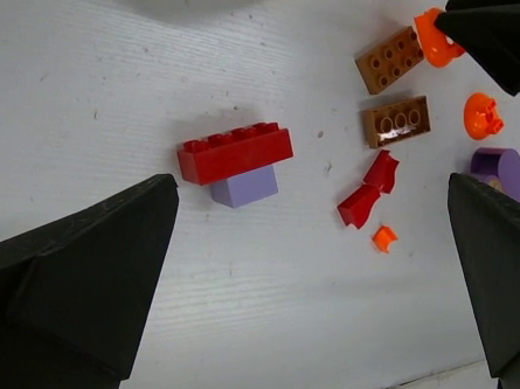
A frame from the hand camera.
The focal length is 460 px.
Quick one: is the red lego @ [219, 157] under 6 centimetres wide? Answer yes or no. yes
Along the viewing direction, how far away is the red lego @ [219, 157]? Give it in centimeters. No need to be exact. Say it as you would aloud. twenty-seven centimetres
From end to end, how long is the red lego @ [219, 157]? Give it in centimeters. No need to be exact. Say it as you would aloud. seven centimetres
